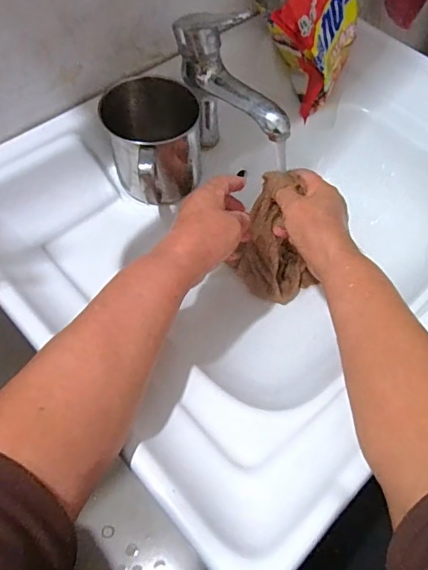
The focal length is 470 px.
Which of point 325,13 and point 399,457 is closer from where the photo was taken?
point 399,457

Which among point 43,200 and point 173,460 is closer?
point 173,460

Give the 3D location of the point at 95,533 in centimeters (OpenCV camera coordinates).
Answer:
(-24.0, 51.5, 102.3)

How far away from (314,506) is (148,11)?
1.722 feet

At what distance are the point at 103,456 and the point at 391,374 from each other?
21.8 cm

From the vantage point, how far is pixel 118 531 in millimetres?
1026

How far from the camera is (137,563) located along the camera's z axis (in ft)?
3.267

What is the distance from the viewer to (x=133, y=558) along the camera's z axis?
1.001 m

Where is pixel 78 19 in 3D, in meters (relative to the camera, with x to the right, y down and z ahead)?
(-0.133, -0.267, 0.492)

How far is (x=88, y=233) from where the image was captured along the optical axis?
1.775 ft

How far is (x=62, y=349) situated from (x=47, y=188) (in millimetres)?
245

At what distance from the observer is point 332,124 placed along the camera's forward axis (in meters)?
0.661

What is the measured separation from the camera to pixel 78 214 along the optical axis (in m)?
0.550

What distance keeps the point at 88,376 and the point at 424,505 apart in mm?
241

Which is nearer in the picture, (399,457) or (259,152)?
(399,457)

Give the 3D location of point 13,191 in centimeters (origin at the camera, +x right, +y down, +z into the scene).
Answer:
(-20.5, -9.8, 52.0)

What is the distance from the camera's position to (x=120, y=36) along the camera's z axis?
0.529m

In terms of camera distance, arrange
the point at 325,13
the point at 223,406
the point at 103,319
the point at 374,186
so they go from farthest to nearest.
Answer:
the point at 374,186 > the point at 325,13 > the point at 223,406 > the point at 103,319

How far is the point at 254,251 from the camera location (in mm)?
591

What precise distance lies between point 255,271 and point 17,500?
0.371 m

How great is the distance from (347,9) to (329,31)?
0.040 meters

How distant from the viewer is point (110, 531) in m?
1.026

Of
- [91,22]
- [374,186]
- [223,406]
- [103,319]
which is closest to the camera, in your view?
[103,319]
